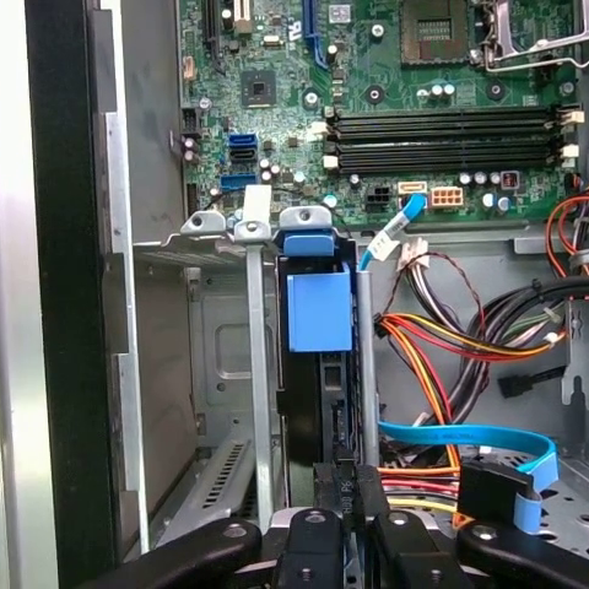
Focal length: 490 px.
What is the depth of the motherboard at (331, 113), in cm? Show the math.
Physical size ≈ 22.5 cm
Endpoints: (183, 113), (561, 113)
Size in the image = 561 - 183 = 378 px
Distance = focal length × physical size / size in the image = 490 × 22.5 / 378 = 29.2 cm
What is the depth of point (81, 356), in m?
0.148
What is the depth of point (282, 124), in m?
0.300
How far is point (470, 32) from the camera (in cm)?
29.6
